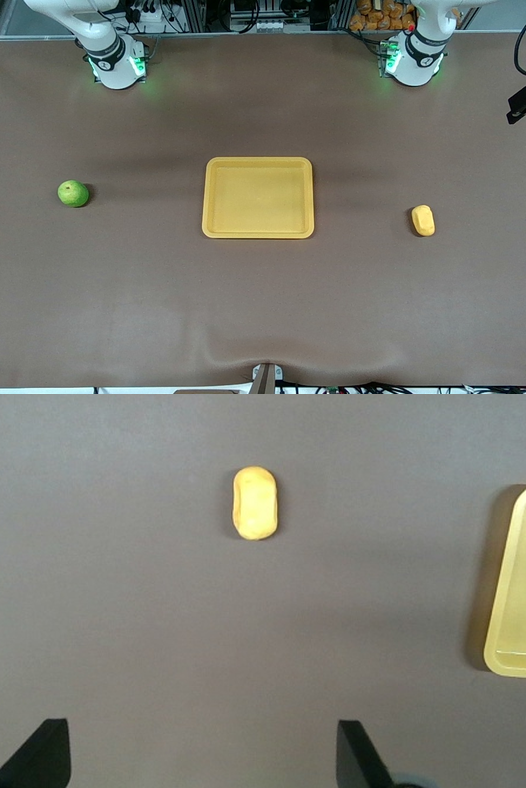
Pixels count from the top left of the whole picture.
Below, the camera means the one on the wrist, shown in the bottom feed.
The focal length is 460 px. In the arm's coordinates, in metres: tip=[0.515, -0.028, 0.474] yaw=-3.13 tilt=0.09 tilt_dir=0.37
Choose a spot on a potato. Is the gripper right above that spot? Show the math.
Potato: pixel (256, 504)
Going straight down, the gripper lands at: (254, 581)
Offset right in the picture ≈ 0.007 m
Offset up in the picture ≈ 0.105 m
Picture right, in the arm's axes = (cos(yaw), sin(yaw)) = (cos(-3.13), sin(-3.13)) = (-1.000, -0.012)
Picture up, in the arm's axes = (-sin(yaw), cos(yaw)) = (0.012, -1.000)
Move = offset right · picture right + offset up · picture up = 0.007 · (-1.000, -0.012) + 0.105 · (0.012, -1.000) = (-0.006, -0.105) m
New position = tip + move = (0.515, -0.028) + (-0.006, -0.105) = (0.509, -0.133) m
Length of the move = √((-0.006)² + (-0.105)²) = 0.105 m
Lined up (within 0.02 m)? 0.105 ≥ 0.02, so no
